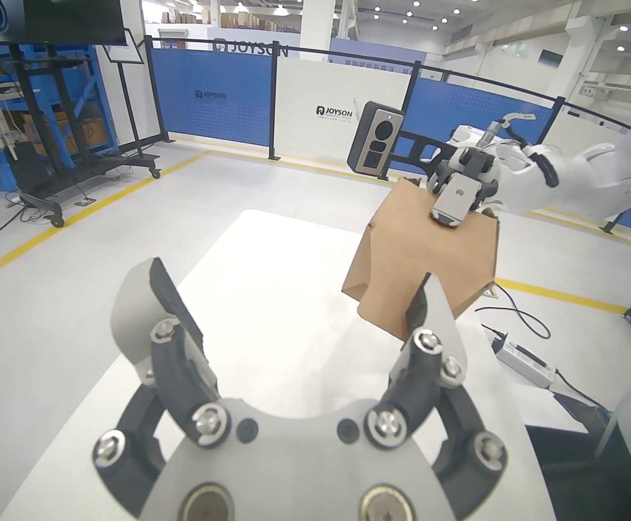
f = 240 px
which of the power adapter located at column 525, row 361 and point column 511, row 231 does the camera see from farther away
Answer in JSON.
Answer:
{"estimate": "point column 511, row 231"}
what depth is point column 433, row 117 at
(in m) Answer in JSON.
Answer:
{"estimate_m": 2.43}
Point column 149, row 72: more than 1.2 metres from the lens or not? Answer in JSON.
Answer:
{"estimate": true}
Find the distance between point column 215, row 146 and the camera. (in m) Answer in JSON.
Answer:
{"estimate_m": 3.13}
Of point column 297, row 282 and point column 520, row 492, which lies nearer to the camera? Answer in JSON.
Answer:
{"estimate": "point column 520, row 492"}
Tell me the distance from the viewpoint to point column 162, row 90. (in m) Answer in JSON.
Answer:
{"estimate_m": 2.78}
